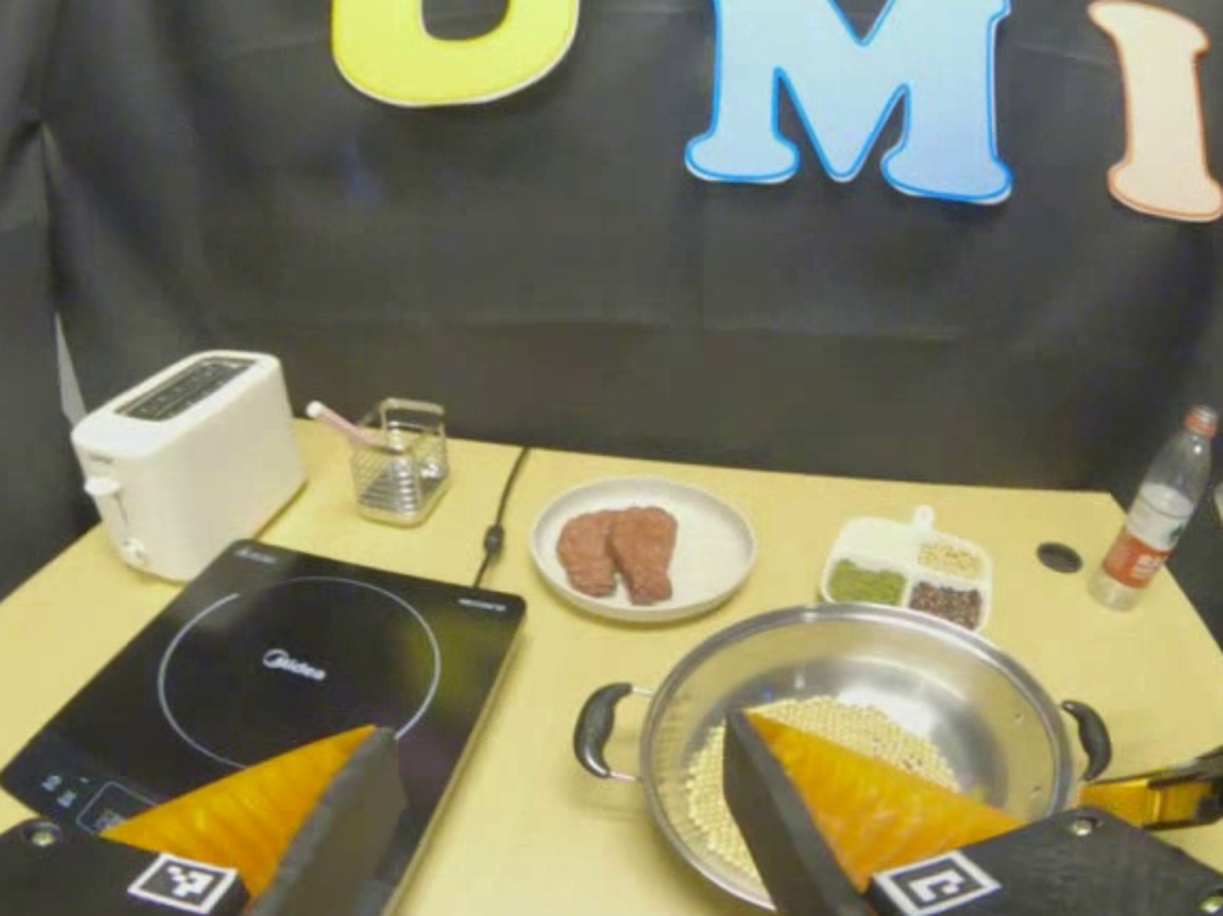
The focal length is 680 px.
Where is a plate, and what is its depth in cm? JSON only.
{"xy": [713, 541], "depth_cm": 64.1}
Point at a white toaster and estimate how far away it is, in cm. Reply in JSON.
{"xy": [187, 446], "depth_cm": 54.8}
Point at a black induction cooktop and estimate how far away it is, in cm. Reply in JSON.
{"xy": [299, 647], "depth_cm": 43.9}
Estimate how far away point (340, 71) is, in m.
0.708
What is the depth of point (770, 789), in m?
0.110
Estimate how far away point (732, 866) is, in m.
0.271
